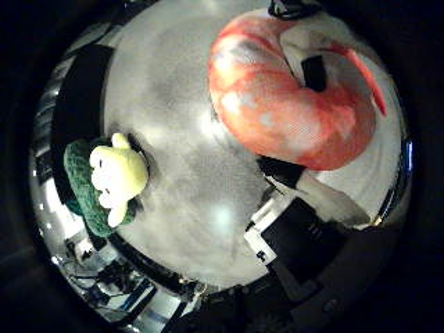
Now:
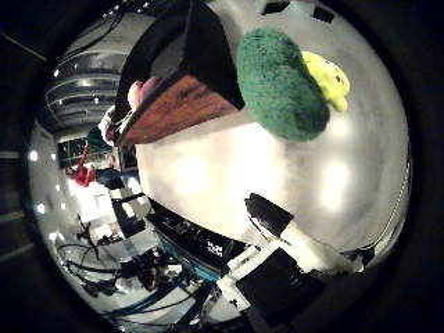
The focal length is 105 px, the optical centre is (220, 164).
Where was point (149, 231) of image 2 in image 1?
[109, 245]
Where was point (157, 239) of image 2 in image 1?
[116, 252]
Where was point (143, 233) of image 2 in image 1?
[106, 248]
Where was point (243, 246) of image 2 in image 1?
hidden
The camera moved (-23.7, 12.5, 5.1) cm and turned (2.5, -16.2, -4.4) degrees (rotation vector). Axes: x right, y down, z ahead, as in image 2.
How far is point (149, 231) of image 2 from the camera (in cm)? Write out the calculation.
Same point in image 1: (109, 245)
Lens distortion: too large to triangulate
Estimated depth ≈ 39.4 cm
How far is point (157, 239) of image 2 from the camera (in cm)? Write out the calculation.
Same point in image 1: (116, 252)
Lens distortion: too large to triangulate
Estimated depth ≈ 37.4 cm
